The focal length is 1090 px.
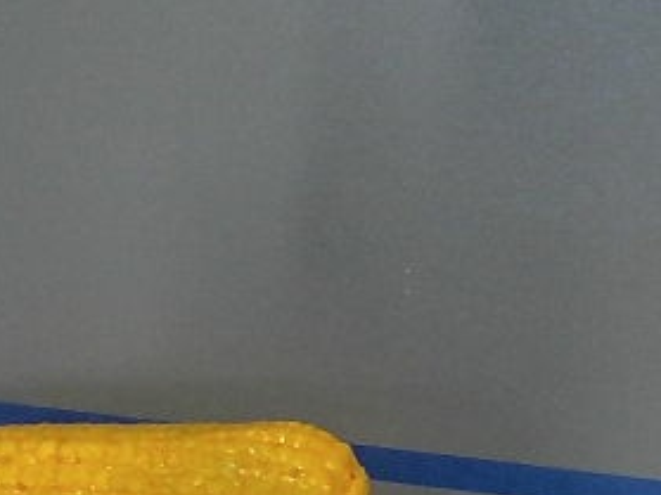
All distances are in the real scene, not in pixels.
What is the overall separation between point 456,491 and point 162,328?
102 mm

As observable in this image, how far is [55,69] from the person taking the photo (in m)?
0.356

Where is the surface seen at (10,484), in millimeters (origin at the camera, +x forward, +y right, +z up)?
(308, -86, -65)

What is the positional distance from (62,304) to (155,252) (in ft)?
0.108

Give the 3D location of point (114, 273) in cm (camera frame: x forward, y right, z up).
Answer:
(34.5, -6.5, -0.8)

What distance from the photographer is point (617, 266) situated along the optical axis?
31.1 centimetres

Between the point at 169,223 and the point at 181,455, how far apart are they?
0.252 ft

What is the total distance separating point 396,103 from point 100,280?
0.345ft

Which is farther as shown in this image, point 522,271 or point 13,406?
point 13,406

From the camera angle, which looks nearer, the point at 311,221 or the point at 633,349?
the point at 633,349

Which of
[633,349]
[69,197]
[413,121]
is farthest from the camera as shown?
[69,197]

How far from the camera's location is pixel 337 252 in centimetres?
33.0

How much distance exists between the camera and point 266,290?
334 millimetres

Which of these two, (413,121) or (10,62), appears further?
(10,62)

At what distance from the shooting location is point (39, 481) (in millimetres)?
306

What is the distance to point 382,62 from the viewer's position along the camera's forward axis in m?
0.333

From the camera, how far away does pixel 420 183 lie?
12.85 inches

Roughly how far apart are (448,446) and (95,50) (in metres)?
0.162

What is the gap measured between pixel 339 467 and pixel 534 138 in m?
0.111

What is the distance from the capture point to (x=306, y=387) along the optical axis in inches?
12.91

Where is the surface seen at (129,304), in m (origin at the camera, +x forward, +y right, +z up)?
(0.343, -0.060, -0.018)

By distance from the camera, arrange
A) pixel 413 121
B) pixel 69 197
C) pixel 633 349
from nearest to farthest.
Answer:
1. pixel 633 349
2. pixel 413 121
3. pixel 69 197

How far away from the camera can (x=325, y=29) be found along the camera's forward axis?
33.8 centimetres
